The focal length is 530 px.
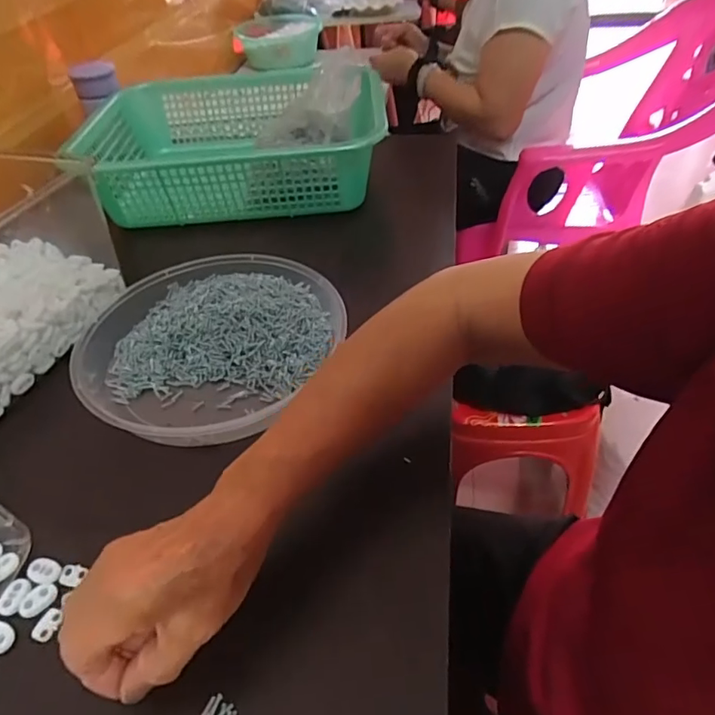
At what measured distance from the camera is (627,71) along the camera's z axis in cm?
136.9

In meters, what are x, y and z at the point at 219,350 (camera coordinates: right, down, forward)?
(-0.126, -0.007, 0.485)

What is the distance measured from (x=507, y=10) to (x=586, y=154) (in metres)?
0.312

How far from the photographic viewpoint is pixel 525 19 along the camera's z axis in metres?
1.036

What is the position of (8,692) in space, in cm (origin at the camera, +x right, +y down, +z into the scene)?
(-20.1, 19.3, 30.7)

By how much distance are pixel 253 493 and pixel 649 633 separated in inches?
8.58

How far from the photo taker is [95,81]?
0.804 m

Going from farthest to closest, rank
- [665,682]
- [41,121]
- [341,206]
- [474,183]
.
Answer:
[474,183] > [41,121] > [341,206] > [665,682]

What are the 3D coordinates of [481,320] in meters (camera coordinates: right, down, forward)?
(0.079, -0.023, 0.340)

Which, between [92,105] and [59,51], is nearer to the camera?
[92,105]

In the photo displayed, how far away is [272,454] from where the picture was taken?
0.308 meters

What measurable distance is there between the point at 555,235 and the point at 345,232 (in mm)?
795

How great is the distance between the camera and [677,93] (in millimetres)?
1272

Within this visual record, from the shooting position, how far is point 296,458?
12.05 inches

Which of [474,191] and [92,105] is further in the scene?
[474,191]

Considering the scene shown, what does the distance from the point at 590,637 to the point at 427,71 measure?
44.23 inches

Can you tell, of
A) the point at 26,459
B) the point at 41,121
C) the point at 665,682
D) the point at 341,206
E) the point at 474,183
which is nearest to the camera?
the point at 665,682

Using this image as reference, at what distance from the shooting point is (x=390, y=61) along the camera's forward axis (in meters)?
1.186

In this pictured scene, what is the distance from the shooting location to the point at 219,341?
19.21 inches

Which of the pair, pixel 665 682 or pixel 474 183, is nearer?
pixel 665 682

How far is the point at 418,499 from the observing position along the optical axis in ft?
1.321

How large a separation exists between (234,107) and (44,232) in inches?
15.37

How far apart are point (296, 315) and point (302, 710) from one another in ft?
1.027
